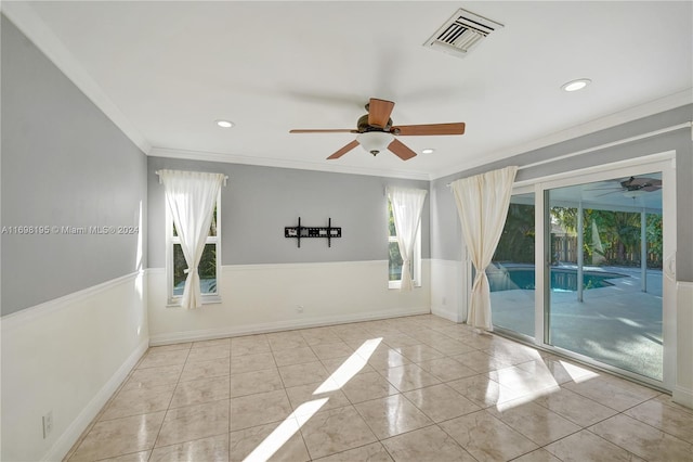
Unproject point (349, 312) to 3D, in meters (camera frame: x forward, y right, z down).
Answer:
(4.77, 0.04, 1.29)

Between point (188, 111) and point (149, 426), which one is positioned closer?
point (149, 426)

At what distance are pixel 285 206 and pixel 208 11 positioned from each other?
299cm

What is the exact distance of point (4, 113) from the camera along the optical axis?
1.43 metres

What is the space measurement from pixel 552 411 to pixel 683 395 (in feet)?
3.49

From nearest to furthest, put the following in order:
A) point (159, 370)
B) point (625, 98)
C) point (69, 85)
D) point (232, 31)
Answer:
point (232, 31), point (69, 85), point (625, 98), point (159, 370)

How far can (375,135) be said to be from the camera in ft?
7.82

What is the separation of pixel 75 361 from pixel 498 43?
3359 mm

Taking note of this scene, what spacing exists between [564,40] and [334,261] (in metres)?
3.65

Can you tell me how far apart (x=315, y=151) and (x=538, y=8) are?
9.03 feet

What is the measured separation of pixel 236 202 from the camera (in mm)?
4168

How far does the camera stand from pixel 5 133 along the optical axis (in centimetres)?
143

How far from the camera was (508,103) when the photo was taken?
2.57 m

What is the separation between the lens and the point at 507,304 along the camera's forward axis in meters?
4.19

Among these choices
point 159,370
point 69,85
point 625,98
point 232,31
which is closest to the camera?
point 232,31

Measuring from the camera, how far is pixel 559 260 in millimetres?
3498

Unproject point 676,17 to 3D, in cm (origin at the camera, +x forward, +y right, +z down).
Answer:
(157, 171, -111)

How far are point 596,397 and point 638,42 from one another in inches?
104

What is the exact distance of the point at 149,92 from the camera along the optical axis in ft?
7.77

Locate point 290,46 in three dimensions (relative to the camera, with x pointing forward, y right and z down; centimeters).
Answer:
(180, -33, -110)

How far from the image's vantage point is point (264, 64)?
200cm

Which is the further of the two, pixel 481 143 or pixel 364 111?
pixel 481 143

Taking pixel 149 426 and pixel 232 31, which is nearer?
pixel 232 31
